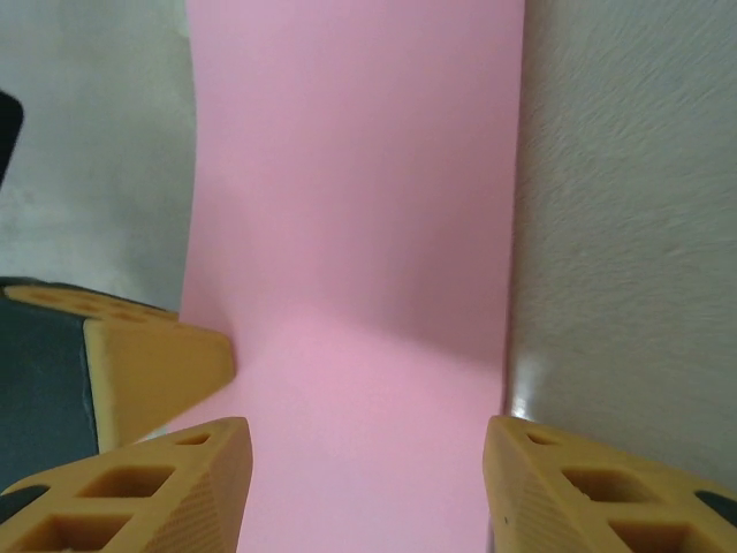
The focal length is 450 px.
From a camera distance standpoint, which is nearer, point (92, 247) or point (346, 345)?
point (346, 345)

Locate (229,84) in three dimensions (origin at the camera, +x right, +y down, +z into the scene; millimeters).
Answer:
(-43, -60, 143)

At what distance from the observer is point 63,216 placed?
0.866 ft

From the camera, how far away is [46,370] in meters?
0.11

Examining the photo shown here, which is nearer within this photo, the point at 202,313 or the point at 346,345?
the point at 346,345

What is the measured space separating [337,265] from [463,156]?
1.89 inches

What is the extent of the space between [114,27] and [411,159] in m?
0.15

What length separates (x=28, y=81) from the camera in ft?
0.84

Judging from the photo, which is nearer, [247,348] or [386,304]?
[386,304]

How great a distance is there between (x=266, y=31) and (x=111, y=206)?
0.14 meters

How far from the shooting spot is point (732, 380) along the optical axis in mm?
75

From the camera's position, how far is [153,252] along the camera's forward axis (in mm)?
199

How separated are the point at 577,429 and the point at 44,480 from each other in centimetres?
9.6

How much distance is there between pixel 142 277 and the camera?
21.2 cm

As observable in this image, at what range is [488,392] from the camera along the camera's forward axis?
0.10m

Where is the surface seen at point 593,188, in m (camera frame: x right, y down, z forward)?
(0.042, -0.016, 0.083)

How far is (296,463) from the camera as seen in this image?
16.0cm

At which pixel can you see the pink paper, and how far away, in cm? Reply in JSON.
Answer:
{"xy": [357, 230], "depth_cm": 12.1}
